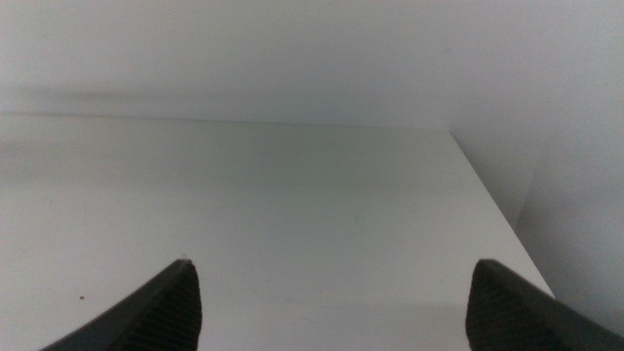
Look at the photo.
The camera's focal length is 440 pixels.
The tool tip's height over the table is 6 inches.
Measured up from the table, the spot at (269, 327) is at 0 inches.
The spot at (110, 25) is 5 inches above the table.
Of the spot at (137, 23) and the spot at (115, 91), the spot at (137, 23) is higher.
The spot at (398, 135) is 0 inches above the table.
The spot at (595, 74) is 4 inches above the table.
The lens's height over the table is 10 inches.
